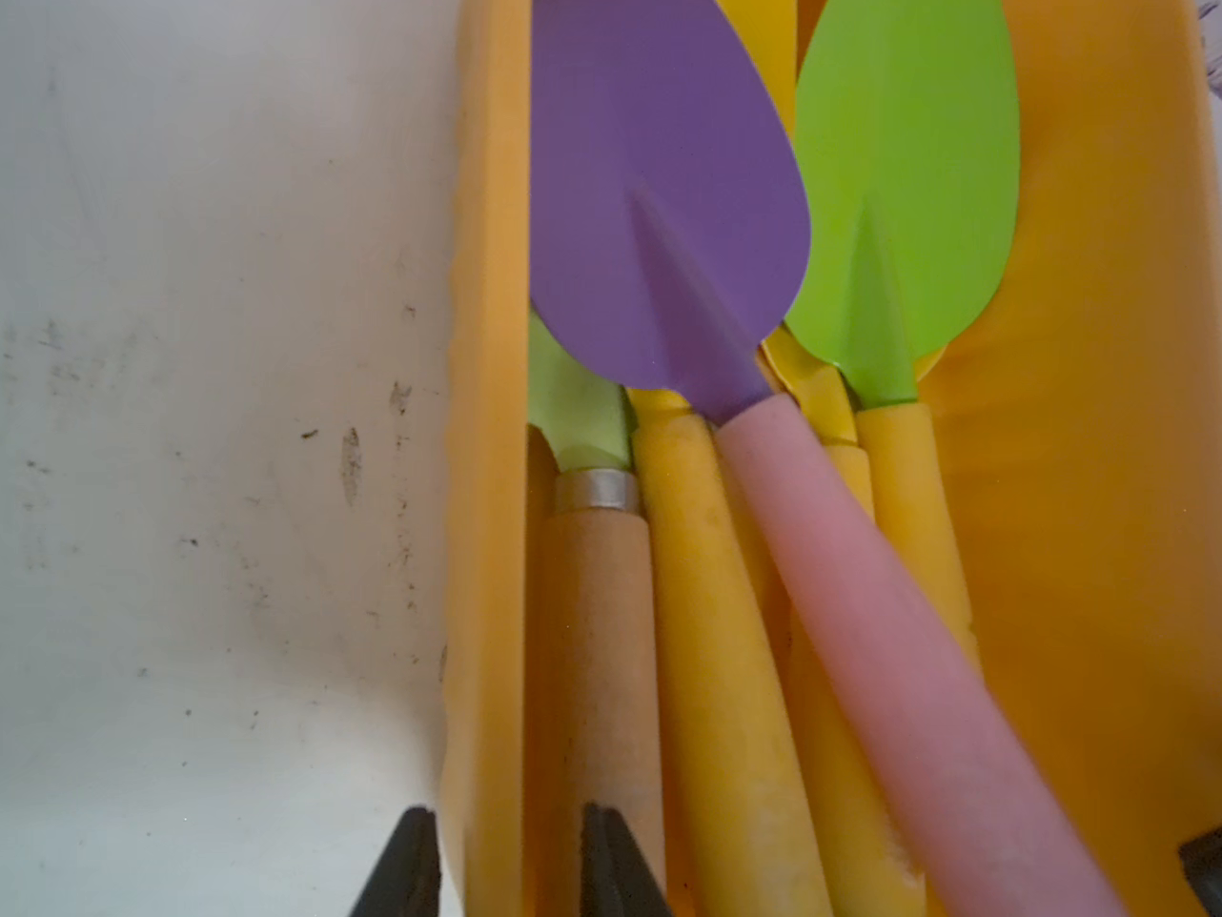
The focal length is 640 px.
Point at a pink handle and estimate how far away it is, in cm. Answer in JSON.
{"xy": [1032, 905], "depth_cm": 10.4}
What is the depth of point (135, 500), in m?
0.12
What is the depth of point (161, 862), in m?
0.12
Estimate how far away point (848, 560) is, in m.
0.12
